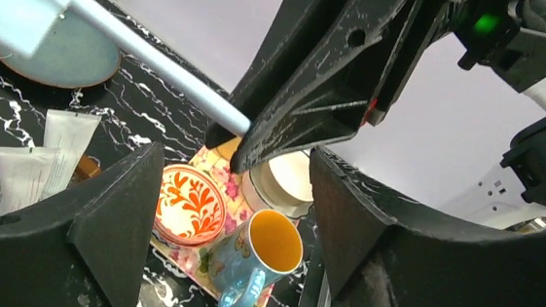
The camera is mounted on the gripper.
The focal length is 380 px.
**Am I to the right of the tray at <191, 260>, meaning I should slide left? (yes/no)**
yes

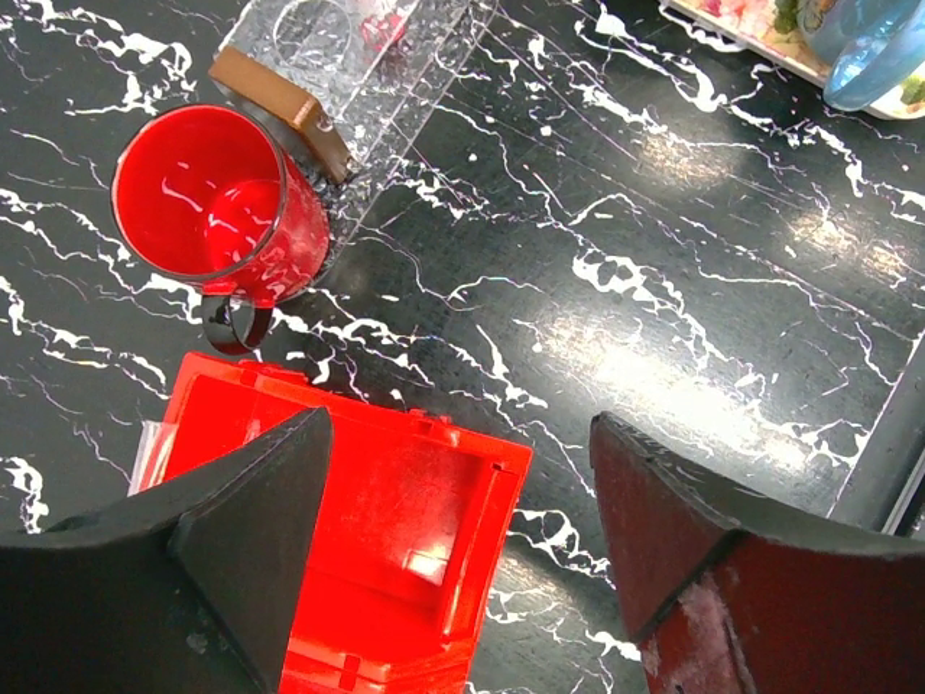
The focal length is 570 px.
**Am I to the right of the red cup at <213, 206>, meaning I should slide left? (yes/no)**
yes

